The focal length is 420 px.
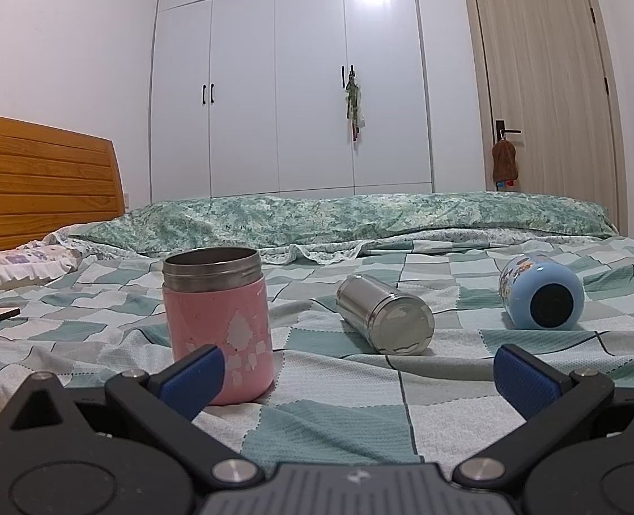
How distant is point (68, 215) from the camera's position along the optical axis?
1600 millimetres

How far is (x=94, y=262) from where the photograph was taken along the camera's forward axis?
1.000 metres

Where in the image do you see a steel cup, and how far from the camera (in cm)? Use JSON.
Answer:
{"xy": [384, 313], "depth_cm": 37.6}

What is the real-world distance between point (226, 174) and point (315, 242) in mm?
1419

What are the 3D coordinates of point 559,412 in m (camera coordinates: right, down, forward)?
(0.049, 0.032, 0.072)

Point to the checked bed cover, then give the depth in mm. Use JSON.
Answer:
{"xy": [339, 426], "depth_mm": 246}

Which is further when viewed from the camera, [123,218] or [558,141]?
[558,141]

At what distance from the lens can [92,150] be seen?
182.7 cm

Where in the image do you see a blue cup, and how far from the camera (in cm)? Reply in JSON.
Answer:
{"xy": [541, 293], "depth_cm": 36.1}

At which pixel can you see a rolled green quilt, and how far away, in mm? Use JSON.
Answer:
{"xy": [362, 219], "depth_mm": 1161}

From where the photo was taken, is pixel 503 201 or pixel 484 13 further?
pixel 484 13

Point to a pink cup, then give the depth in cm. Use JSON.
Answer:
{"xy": [217, 322], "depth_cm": 28.4}

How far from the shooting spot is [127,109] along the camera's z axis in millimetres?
2191

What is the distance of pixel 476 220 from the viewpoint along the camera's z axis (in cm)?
106.5

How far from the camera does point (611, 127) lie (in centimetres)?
196.9

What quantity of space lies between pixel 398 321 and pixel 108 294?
1.951 feet

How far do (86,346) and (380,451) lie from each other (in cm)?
32.5

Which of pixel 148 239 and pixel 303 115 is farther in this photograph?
pixel 303 115

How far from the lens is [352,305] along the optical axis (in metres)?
0.437

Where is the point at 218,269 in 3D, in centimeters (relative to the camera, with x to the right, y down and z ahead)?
(-6.7, 0.8, 28.2)

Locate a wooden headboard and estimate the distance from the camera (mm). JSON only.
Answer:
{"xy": [10, 182], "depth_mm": 1262}

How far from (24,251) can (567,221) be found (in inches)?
60.65

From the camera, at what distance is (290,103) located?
2.274 meters
